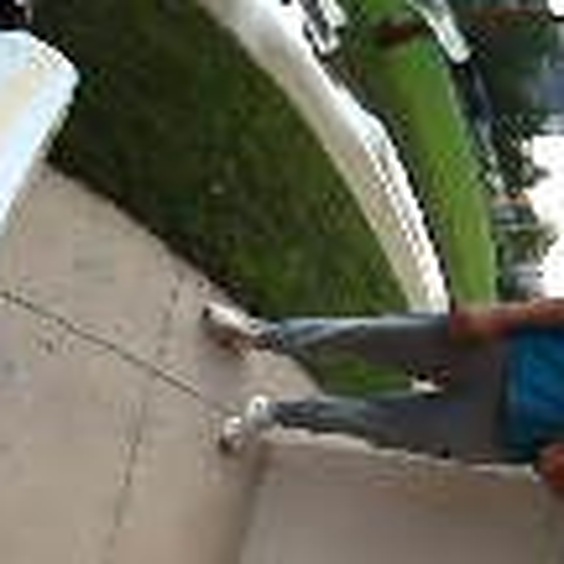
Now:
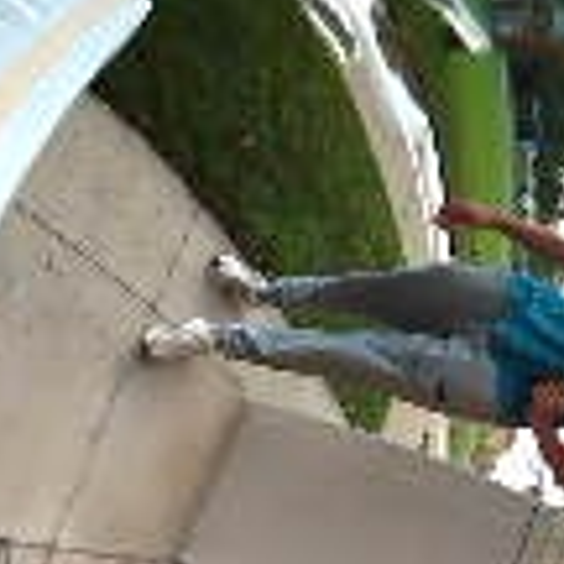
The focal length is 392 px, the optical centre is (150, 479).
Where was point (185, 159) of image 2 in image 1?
[158, 217]
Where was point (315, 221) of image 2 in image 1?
[298, 252]
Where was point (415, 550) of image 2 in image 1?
out of view
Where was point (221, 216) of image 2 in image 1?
[205, 266]
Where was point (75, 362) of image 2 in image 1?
[88, 437]
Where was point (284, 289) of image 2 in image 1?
[280, 335]
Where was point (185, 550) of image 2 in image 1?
out of view
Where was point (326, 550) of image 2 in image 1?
out of view
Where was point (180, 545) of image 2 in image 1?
out of view
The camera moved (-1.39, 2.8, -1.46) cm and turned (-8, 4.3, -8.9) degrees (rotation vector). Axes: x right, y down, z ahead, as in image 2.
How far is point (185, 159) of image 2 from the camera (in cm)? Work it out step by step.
In image 1: (158, 217)
Lens distortion: too large to triangulate
Estimated depth: about 95.3 cm
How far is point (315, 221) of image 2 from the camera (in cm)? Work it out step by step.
In image 1: (298, 252)
Lens distortion: too large to triangulate
Estimated depth: about 149.9 cm
